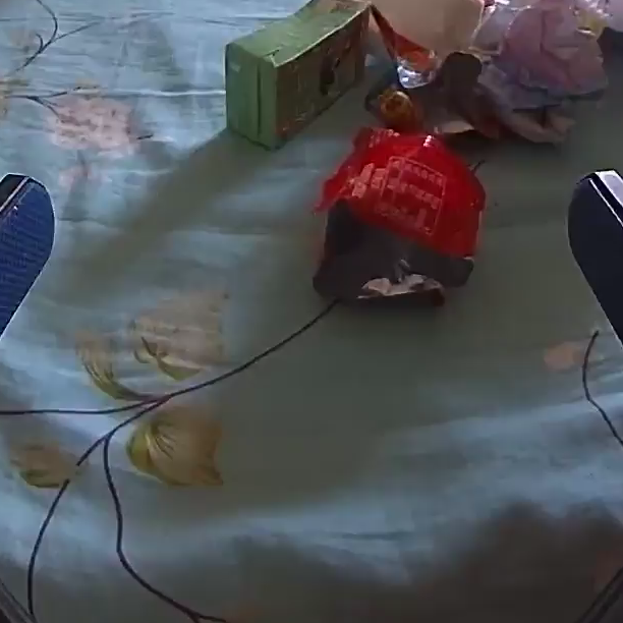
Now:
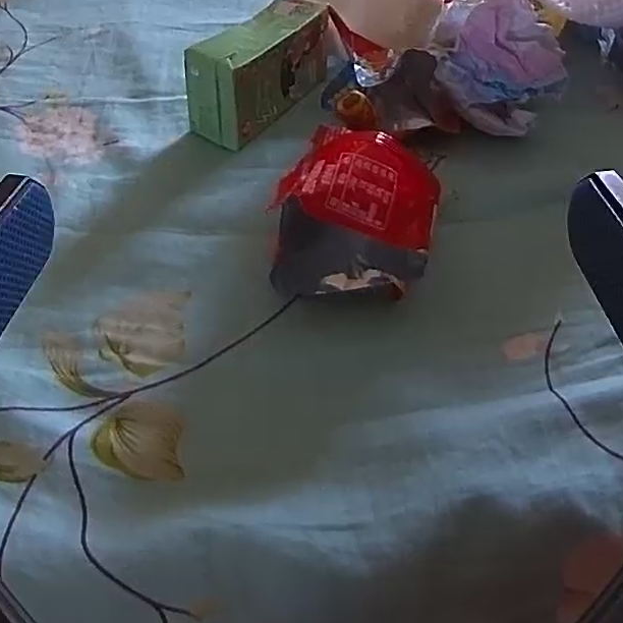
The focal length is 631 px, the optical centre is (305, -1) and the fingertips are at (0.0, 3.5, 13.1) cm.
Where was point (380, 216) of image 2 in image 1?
[429, 222]
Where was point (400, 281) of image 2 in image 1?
[443, 287]
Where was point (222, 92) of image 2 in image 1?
[263, 89]
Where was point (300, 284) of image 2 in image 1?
[341, 288]
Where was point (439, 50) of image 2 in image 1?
[482, 53]
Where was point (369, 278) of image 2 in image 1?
[411, 283]
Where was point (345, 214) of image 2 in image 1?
[394, 219]
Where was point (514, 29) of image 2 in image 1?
[559, 35]
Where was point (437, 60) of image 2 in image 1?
[481, 64]
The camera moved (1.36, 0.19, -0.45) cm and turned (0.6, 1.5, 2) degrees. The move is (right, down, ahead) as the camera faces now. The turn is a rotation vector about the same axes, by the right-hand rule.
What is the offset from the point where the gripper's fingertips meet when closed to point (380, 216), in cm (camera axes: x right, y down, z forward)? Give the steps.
In image 1: (429, 222)
Lens distortion: too large to triangulate
Depth ≈ 20.6 cm
Right of the camera ≈ 2.6 cm
Down from the camera ≈ 7.4 cm
From the fingertips = (right, down, depth) - fingertips = (2.6, 7.4, 20.6) - (0.0, 3.5, 13.1) = (2.6, 3.9, 7.5) cm
Between the fingers? no
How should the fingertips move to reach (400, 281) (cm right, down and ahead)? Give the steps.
In image 1: (443, 287)
Lens distortion: too large to triangulate
Depth ≈ 21.2 cm
Right of the camera ≈ 3.5 cm
Down from the camera ≈ 10.3 cm
From the fingertips = (right, down, depth) - fingertips = (3.5, 10.3, 21.2) - (0.0, 3.5, 13.1) = (3.5, 6.8, 8.1) cm
Between the fingers? no
